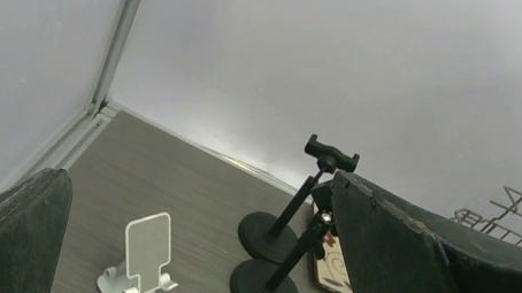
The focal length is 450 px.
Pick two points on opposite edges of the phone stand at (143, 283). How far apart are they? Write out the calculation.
Real size ≈ 9.4 cm
Endpoints: (99, 287), (171, 281)
Size in the image = √((171 - 99)² + (287 - 281)²) = 72 px
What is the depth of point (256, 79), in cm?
85.6
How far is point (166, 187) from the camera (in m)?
0.77
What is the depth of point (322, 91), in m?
0.84
